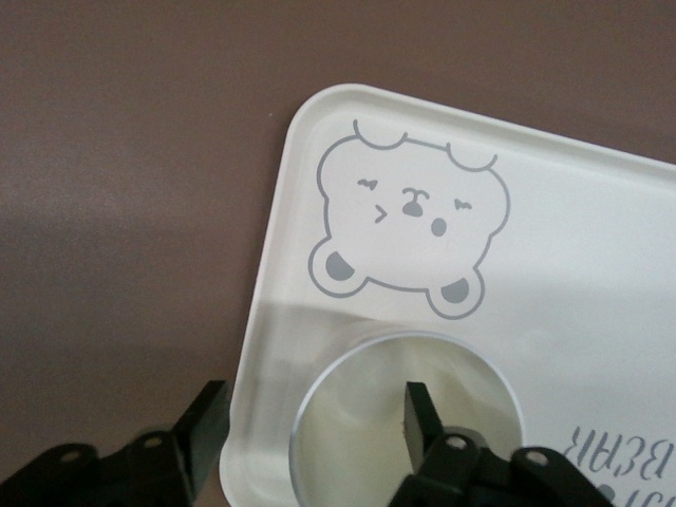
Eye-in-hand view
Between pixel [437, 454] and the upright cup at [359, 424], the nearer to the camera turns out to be pixel [437, 454].
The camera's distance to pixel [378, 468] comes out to 19.6 centimetres.
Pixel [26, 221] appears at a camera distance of 19.6 centimetres.
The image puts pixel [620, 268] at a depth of 22.5 centimetres.
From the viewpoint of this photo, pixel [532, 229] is 21.9 centimetres away.
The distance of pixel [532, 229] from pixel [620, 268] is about 5.6 centimetres.
